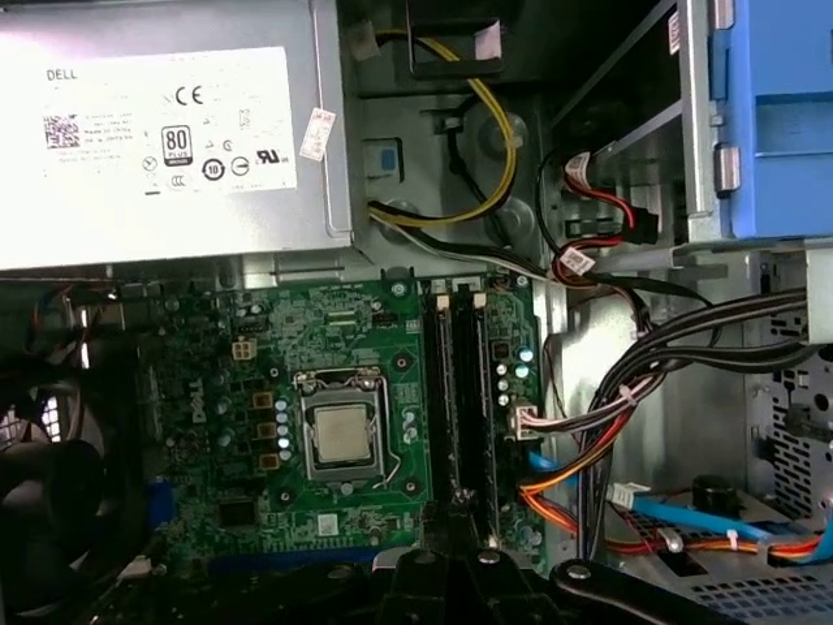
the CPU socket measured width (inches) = 1.9
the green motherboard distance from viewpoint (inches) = 12.0
